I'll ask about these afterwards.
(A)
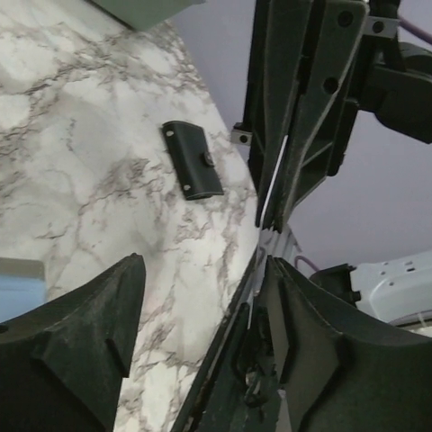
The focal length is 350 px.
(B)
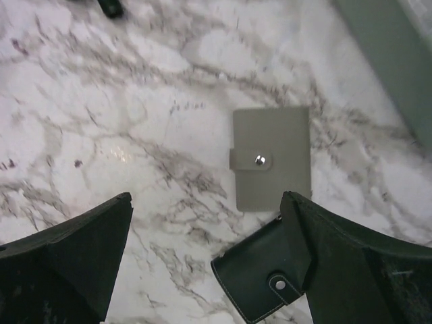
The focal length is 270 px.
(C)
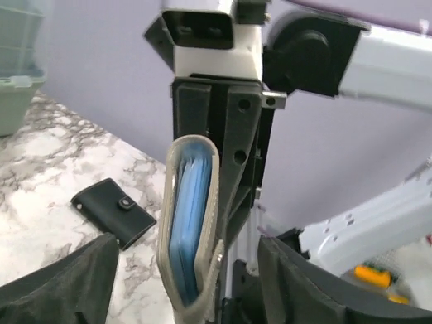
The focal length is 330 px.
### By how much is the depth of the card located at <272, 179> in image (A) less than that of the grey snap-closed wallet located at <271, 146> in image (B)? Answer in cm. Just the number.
8.8

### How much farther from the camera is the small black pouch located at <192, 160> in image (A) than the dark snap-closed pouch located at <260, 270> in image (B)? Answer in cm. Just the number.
19.5

